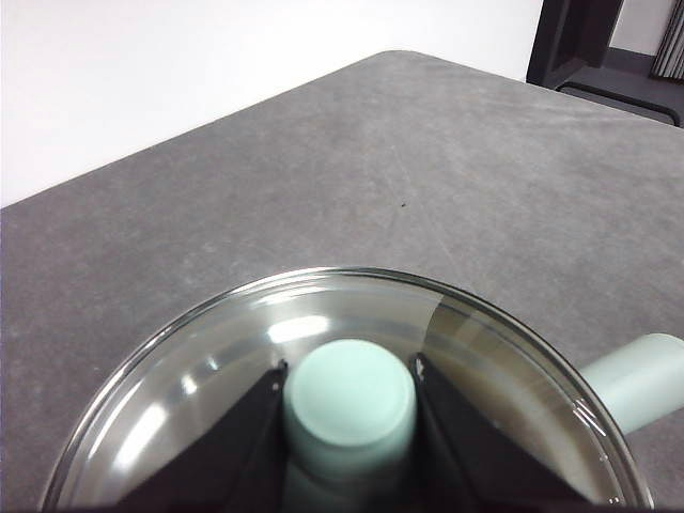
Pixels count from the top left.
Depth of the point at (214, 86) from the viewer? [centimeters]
59.1
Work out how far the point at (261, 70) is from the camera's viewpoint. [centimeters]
63.6
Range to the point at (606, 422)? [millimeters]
150
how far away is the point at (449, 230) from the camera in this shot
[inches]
18.1
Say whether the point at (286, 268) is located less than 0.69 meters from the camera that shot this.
yes
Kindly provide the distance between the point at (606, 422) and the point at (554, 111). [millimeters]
589
